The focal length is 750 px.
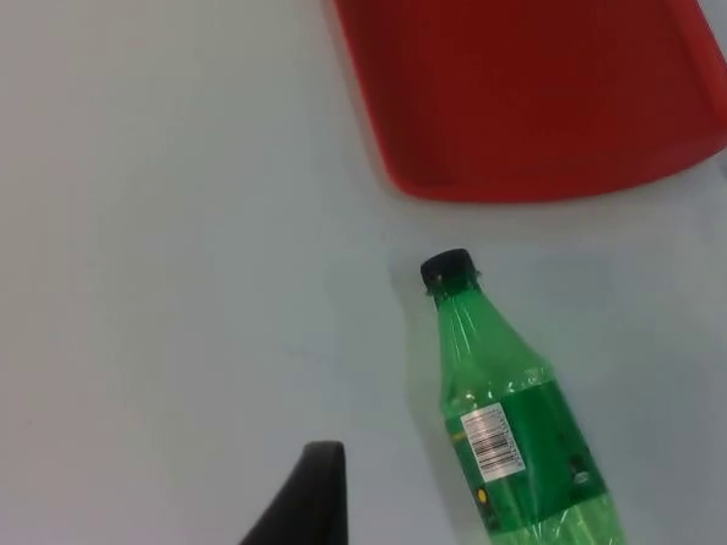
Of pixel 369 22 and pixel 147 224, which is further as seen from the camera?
pixel 369 22

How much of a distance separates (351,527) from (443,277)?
0.139m

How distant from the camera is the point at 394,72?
480 millimetres

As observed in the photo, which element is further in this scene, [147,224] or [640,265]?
[640,265]

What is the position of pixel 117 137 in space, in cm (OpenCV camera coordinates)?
(-14.1, -7.7, 43.6)

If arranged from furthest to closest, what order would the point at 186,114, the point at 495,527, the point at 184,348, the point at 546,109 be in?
the point at 546,109 → the point at 186,114 → the point at 184,348 → the point at 495,527

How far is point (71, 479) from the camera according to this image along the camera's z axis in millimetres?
370

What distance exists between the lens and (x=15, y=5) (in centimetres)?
45.3

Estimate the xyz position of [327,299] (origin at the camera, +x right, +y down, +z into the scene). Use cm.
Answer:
(-2.0, 1.5, 42.5)

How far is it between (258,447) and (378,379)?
75 mm

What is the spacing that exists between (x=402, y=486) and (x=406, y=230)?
0.485 ft

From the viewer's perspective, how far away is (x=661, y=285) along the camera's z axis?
467 mm

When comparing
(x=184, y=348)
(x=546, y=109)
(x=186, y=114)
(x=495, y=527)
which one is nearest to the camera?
(x=495, y=527)

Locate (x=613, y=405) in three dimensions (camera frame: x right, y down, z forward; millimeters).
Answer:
(144, 77, 435)

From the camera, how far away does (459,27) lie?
502 mm

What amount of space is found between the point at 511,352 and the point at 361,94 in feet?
0.629

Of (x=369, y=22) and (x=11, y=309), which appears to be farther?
(x=369, y=22)

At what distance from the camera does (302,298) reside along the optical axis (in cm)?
42.2

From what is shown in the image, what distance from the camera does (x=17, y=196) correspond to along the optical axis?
1.356 feet

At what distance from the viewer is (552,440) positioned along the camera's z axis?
362 mm

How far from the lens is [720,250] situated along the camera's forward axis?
484 millimetres

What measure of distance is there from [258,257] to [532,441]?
0.588 ft
